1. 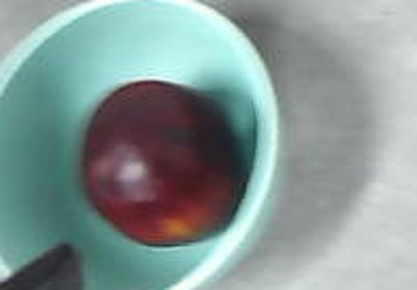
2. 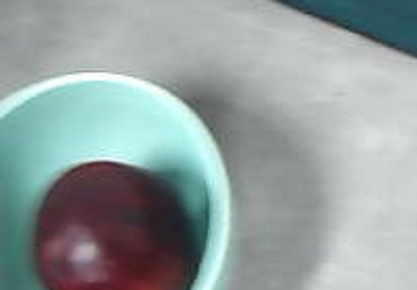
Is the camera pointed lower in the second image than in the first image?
no
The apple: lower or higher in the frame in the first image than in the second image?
higher
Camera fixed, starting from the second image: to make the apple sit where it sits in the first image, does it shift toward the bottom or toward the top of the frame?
toward the top
